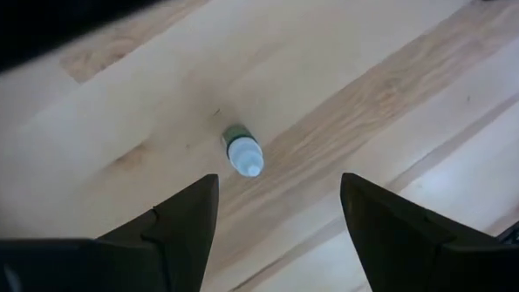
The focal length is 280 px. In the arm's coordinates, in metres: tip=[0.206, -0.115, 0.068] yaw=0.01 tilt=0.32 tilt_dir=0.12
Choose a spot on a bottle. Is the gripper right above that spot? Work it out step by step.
Bottle: pixel (243, 150)
Where the gripper would land: (251, 152)
Offset right in the image: about -0.004 m
Offset up in the image: about 0.001 m
Image right, in the arm's axes = (cos(yaw), sin(yaw)) = (cos(0.01), sin(0.01)) = (1.000, 0.010)
Image up, in the arm's axes = (-sin(yaw), cos(yaw)) = (-0.010, 1.000)
Move = offset right * image right + offset up * image up = -0.004 * (1.000, 0.010) + 0.001 * (-0.010, 1.000) = (-0.004, 0.001) m
Target = tip + move = (0.206, -0.115) + (-0.004, 0.001) = (0.202, -0.114) m
Distance to move = sqrt((-0.004)^2 + 0.001^2) = 0.004 m
Lined up (within 0.02 m)? 0.004 < 0.02, so yes
